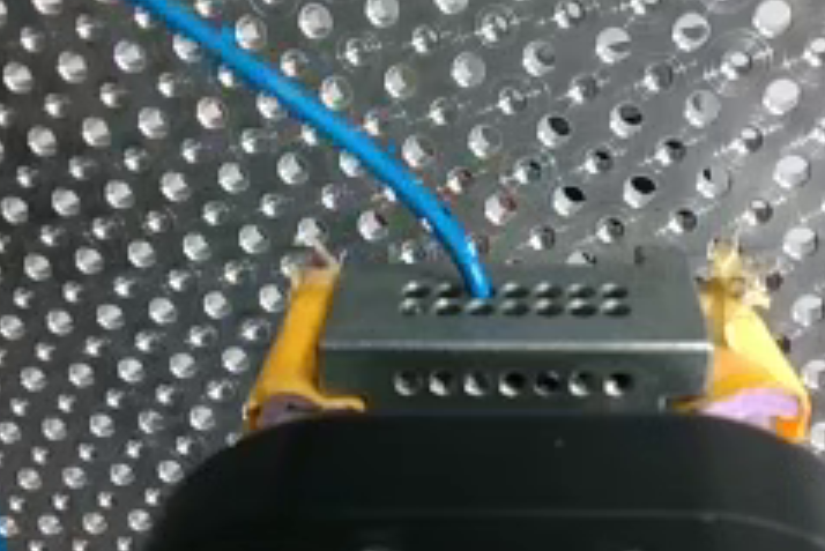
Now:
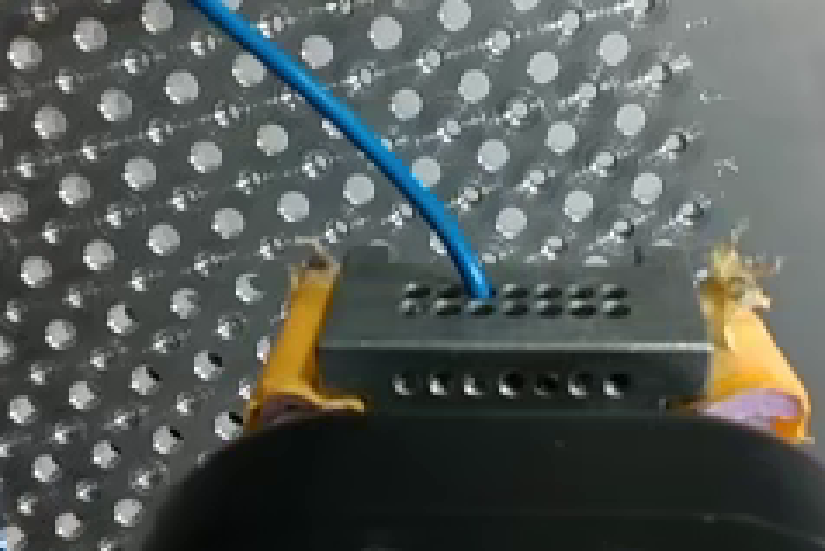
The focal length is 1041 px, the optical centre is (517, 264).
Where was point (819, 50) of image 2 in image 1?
out of view
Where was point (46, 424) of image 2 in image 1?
out of view
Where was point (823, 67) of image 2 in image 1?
out of view
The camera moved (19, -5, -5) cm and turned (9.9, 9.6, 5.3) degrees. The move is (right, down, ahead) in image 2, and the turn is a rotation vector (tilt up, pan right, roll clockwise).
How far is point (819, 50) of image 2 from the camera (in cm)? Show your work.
In image 1: out of view, so can't triangulate
Estimated depth ≈ 31.1 cm
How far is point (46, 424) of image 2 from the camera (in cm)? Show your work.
In image 1: out of view, so can't triangulate
Estimated depth ≈ 32.5 cm
